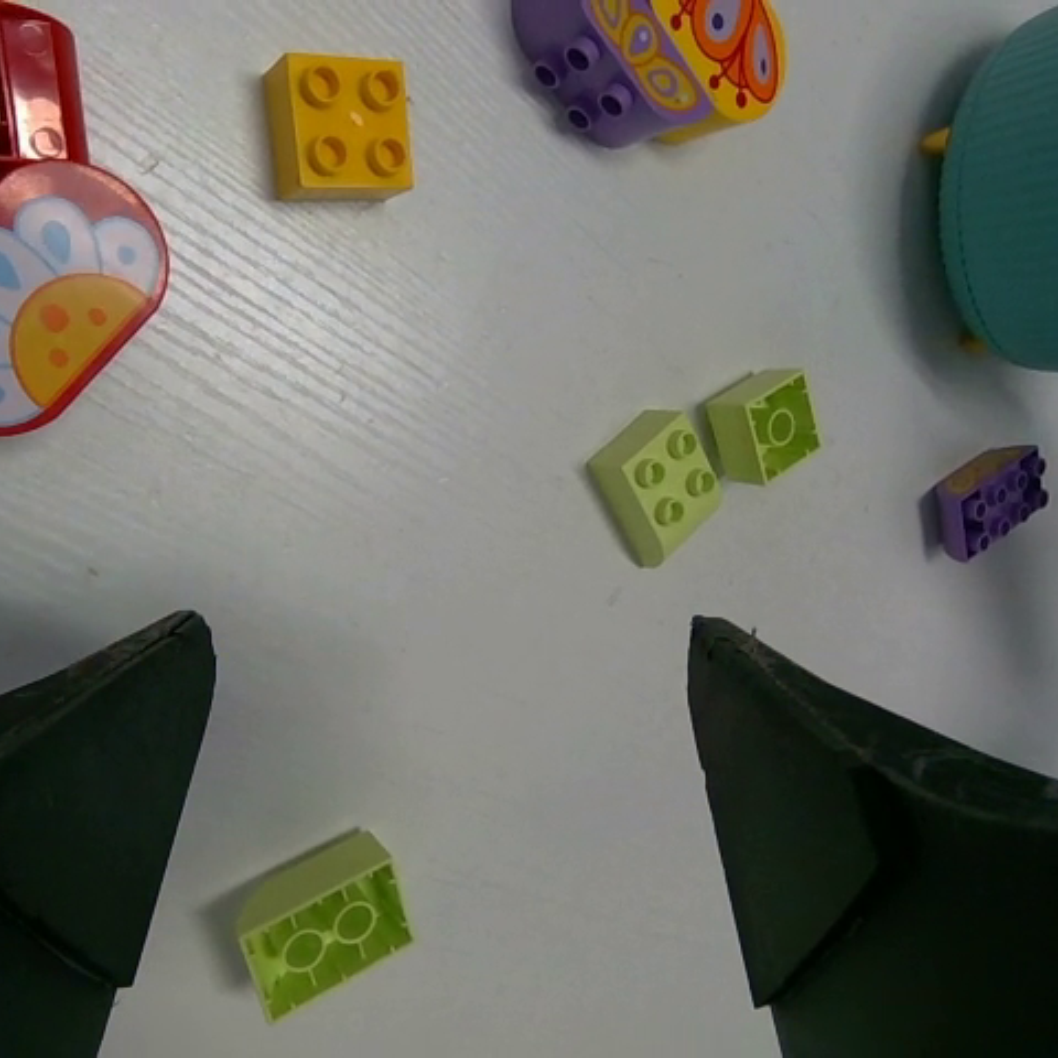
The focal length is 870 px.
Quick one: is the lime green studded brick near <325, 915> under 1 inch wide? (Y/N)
N
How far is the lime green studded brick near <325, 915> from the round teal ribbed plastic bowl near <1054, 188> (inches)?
Approx. 13.4 inches
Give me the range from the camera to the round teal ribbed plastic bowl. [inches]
Approx. 11.7 inches
